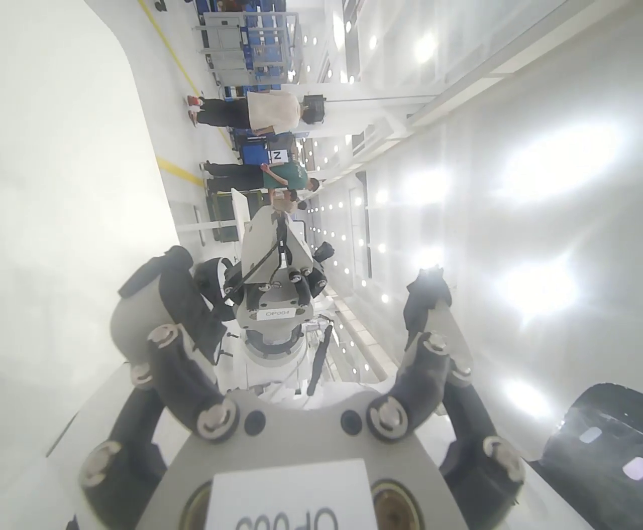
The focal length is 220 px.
### Distance between pixel x=139, y=136 and pixel x=172, y=162 please
A. 2.1 m B. 3.0 m
A

### Report the depth value at pixel x=241, y=25.
A. 17.4 m B. 4.2 m C. 8.6 m
B

### What's the depth to pixel x=139, y=136?
A. 0.3 m B. 0.2 m C. 0.4 m D. 0.1 m
C

### Nearer to camera: pixel x=45, y=250, or pixel x=200, y=67?
A. pixel x=45, y=250 B. pixel x=200, y=67
A

### Give the 3D distance separating pixel x=200, y=67 and pixel x=45, y=250.
A. 5.0 m B. 2.5 m
A

### Pixel x=458, y=202: more than 5 m from the lens or not?
A. Yes B. No
B

